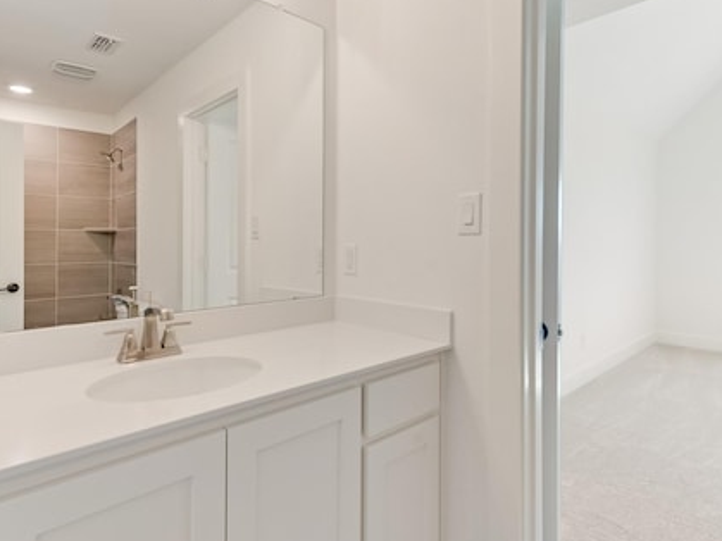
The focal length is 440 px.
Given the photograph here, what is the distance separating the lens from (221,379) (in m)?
1.31

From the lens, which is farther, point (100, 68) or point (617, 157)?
point (617, 157)

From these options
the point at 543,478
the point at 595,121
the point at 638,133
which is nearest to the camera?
the point at 543,478

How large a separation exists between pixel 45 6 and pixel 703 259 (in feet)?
19.7

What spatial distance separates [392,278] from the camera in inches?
62.4

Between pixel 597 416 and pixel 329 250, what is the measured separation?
93.3 inches

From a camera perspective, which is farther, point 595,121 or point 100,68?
point 595,121

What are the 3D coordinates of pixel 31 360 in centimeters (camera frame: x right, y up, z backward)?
(-85, -23, -115)

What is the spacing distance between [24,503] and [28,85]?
108 centimetres

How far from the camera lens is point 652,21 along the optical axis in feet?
9.89

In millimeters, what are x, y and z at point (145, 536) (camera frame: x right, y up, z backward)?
(-392, -480, -830)

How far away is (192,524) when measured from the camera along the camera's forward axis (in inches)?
34.7

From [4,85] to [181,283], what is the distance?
0.73 m

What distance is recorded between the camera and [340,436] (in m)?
1.13

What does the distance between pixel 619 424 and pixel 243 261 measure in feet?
8.67

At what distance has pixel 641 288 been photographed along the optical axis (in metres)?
4.86

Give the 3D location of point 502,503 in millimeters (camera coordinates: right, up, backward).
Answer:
(392, -644, -1283)

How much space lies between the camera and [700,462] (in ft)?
8.07

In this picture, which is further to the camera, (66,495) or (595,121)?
(595,121)

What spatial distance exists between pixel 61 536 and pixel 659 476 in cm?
259

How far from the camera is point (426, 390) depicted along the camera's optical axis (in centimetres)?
135

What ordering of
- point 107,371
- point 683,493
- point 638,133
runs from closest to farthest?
1. point 107,371
2. point 683,493
3. point 638,133

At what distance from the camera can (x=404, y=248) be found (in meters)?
1.53
